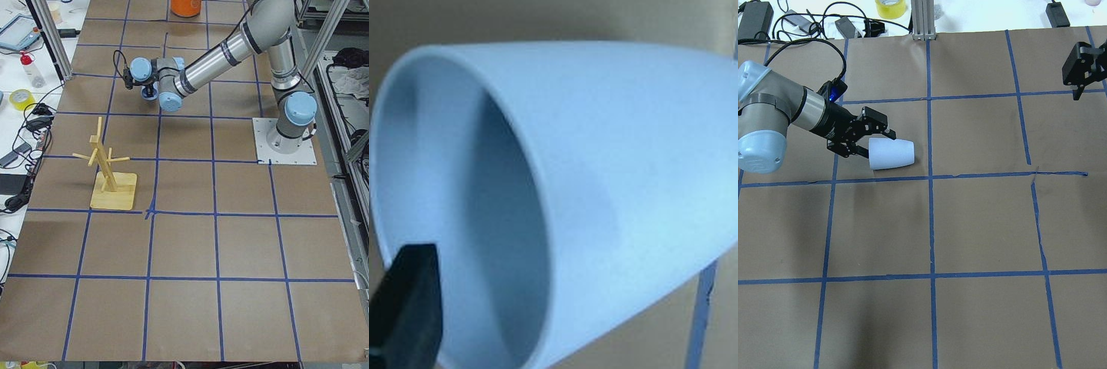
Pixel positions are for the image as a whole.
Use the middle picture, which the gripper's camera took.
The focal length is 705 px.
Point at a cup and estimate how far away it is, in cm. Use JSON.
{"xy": [616, 181], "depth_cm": 14.7}
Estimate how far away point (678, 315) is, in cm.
29.6
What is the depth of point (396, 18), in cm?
18.6
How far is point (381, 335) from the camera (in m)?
0.11
